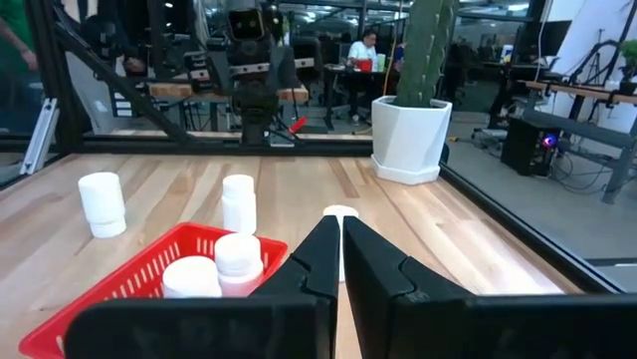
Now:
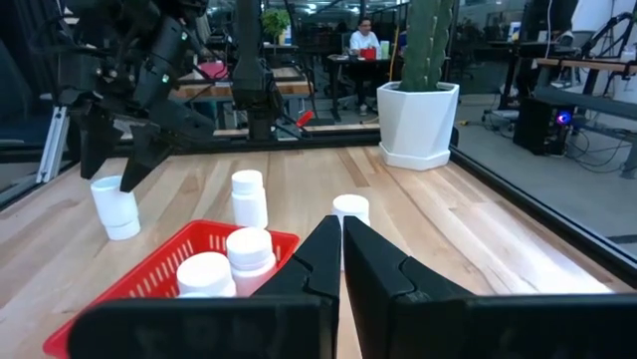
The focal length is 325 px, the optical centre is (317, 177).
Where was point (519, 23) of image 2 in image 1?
[511, 46]
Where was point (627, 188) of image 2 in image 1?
[608, 213]
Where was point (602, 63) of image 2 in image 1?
[588, 90]
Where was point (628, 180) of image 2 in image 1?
[608, 205]
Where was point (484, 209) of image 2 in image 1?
[470, 227]
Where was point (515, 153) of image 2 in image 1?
[501, 172]
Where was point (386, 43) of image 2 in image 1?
[383, 56]
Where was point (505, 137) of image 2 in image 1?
[493, 155]
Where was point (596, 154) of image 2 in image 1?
[579, 177]
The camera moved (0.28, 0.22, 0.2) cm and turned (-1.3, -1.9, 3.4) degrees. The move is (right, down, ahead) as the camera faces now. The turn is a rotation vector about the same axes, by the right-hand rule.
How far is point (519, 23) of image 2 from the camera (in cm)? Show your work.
Same point in image 1: (511, 46)
Lens distortion: small
Corrected for the turn = (511, 46) rotated by (1.3, 1.9, -3.4) degrees = (519, 23)
Disparity in x = 519 - 519 = 0 px, too small to triangulate
Estimated depth: about 371.2 cm
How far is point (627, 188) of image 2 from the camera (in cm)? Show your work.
Same point in image 1: (608, 213)
Lens distortion: small
Corrected for the turn = (608, 213) rotated by (1.3, 1.9, -3.4) degrees = (629, 188)
Disparity in x = 629 - 627 = 2 px, too small to triangulate
Estimated depth: about 236.3 cm
